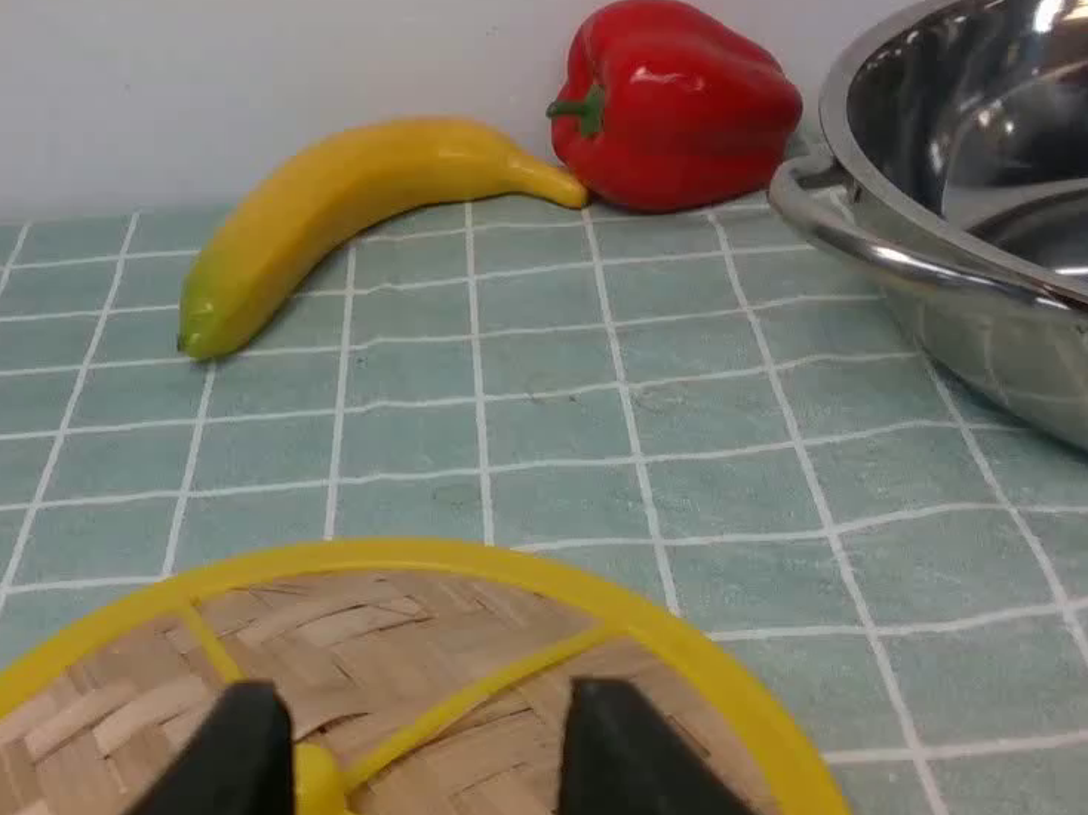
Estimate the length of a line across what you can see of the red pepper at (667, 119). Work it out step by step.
True size ≈ 7.6 cm
Endpoints: (624, 206), (716, 22)
Size in pixels = √((716 - 624)² + (206 - 22)²) = 206 px
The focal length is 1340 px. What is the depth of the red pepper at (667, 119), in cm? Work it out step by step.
Distance from the camera = focal length × true size / size in pixels = 1340 × 7.6 / 206 = 49.4 cm
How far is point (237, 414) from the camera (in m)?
0.45
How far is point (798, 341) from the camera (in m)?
0.45
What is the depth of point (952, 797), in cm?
29.8
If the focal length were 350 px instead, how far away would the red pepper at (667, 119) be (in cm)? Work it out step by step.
Distance from the camera = focal length × true size / size in pixels = 350 × 7.6 / 206 = 12.9 cm
